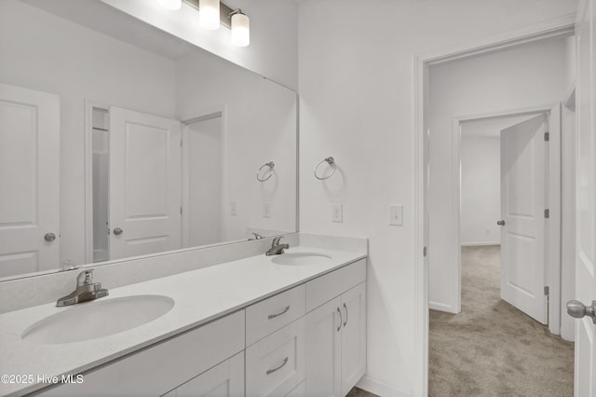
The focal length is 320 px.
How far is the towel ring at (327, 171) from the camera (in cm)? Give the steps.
Opposite edges: (325, 158), (325, 180)
Physical size ~ 15.0 cm
Apparent size = 180 - 158 = 22 px
Distance = focal length * physical size / apparent size = 320 * 15.0 / 22 = 218.2 cm
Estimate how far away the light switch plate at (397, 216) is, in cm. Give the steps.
Opposite edges: (396, 204), (396, 226)
Physical size ~ 12.9 cm
Apparent size = 226 - 204 = 22 px
Distance = focal length * physical size / apparent size = 320 * 12.9 / 22 = 187.6 cm
